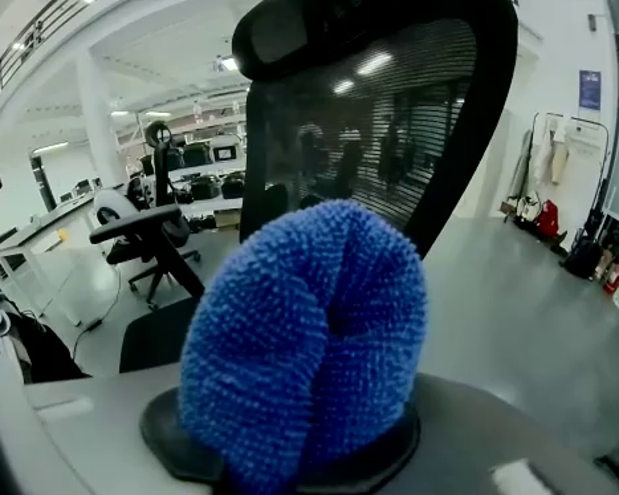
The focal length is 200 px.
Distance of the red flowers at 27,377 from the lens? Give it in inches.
Can't see any red flowers.
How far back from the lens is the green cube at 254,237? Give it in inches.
Green cube not found.
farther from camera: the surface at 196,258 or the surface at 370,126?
surface at 196,258
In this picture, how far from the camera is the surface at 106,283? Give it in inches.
52.0
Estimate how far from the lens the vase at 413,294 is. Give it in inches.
No vase visible.
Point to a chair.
391,88
